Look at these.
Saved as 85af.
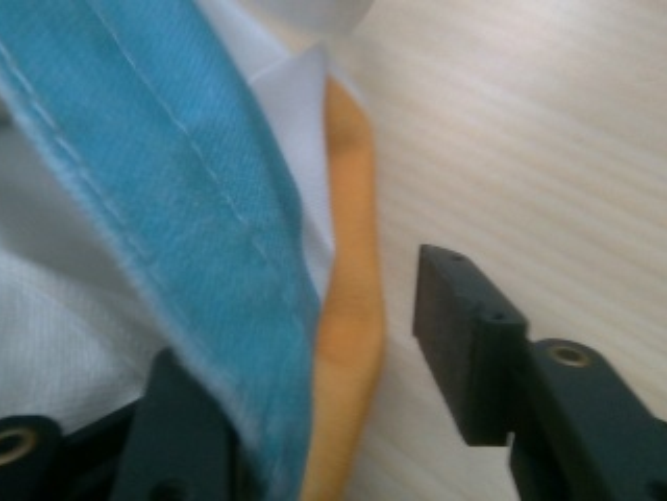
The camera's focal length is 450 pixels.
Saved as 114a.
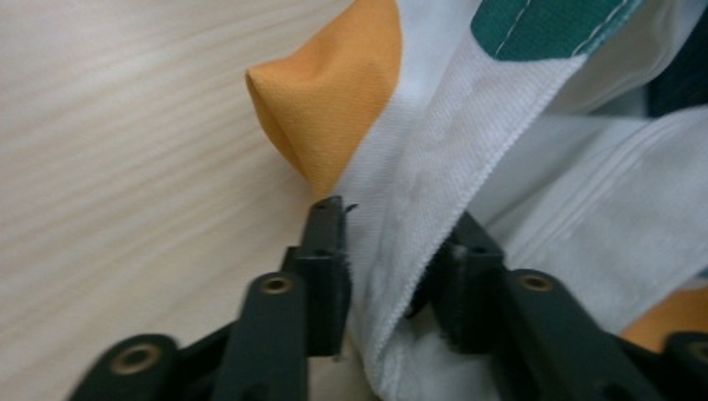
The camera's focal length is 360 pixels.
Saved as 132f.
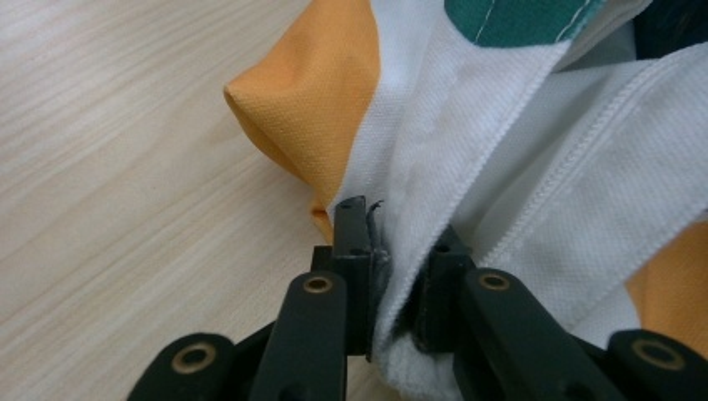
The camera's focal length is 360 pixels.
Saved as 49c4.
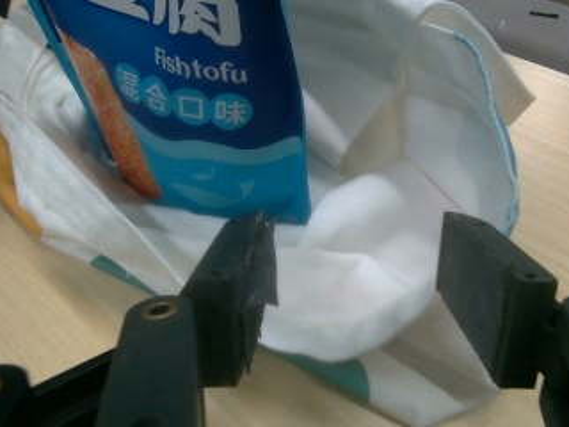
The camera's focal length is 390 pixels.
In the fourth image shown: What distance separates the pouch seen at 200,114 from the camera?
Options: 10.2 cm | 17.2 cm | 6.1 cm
17.2 cm
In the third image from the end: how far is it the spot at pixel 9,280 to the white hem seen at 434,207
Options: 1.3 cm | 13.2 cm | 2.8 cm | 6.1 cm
13.2 cm
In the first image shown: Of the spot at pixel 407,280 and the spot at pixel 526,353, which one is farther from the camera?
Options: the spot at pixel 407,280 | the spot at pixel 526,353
the spot at pixel 407,280
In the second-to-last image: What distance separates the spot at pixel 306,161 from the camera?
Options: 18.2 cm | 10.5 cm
10.5 cm
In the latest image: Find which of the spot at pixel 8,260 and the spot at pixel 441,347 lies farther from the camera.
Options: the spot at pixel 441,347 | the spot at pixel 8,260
the spot at pixel 8,260
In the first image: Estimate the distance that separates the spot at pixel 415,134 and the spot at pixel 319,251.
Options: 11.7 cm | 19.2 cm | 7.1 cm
7.1 cm
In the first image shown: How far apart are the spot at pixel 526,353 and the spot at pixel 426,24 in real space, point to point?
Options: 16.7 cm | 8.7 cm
16.7 cm
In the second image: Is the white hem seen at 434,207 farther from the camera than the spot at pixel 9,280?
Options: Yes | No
No
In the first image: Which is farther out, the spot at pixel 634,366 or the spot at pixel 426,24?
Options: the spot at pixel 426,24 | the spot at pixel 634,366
the spot at pixel 426,24
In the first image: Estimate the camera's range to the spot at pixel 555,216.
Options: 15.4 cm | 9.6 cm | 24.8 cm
15.4 cm
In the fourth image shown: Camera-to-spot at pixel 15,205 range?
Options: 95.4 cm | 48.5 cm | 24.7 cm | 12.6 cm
24.7 cm
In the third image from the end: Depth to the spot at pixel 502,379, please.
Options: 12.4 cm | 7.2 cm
7.2 cm
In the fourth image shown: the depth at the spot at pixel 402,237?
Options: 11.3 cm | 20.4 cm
20.4 cm
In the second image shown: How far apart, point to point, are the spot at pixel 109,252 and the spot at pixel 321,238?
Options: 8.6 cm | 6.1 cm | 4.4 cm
8.6 cm
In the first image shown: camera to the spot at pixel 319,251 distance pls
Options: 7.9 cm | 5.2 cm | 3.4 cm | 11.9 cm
11.9 cm
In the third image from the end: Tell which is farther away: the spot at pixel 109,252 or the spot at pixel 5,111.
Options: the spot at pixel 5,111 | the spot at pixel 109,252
the spot at pixel 5,111
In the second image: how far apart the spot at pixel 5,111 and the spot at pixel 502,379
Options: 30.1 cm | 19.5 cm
19.5 cm
